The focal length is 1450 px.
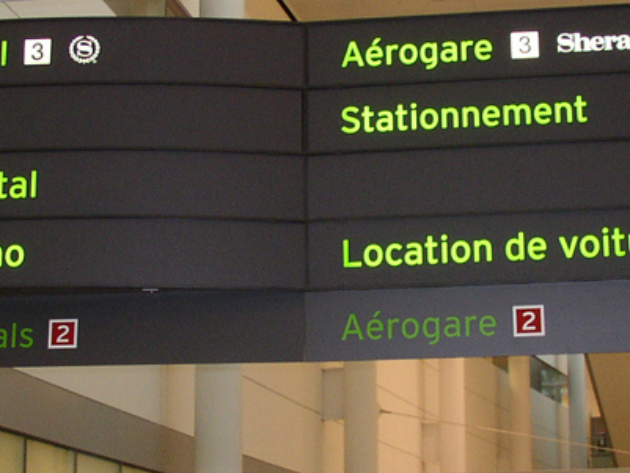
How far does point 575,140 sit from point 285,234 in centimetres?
131

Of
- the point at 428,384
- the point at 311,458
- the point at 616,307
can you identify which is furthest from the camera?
the point at 428,384

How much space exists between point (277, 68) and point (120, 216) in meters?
0.98

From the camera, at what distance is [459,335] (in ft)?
19.6

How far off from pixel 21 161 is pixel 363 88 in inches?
60.6

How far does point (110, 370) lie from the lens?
16795 mm

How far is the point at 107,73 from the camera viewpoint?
6442 millimetres

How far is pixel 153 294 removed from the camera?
625 centimetres

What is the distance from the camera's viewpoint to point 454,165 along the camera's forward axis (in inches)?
245

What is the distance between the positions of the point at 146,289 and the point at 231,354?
1.49 feet

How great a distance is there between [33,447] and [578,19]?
10.1 meters

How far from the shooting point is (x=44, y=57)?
650 cm

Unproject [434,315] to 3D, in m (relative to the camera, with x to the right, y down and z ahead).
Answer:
(0.50, 0.33, 6.02)

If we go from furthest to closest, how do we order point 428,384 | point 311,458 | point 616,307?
point 428,384
point 311,458
point 616,307

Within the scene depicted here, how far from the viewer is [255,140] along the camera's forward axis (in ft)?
21.0

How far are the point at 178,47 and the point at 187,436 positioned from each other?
13.9m

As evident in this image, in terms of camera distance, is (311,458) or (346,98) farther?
(311,458)

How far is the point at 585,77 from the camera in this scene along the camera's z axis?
6366mm

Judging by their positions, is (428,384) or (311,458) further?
(428,384)

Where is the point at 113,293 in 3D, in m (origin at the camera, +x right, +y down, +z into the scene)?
(-0.87, 0.24, 6.23)

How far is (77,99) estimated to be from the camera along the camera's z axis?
6.41 metres

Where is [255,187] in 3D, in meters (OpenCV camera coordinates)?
(-0.26, -0.21, 6.32)

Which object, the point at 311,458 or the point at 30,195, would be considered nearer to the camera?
the point at 30,195
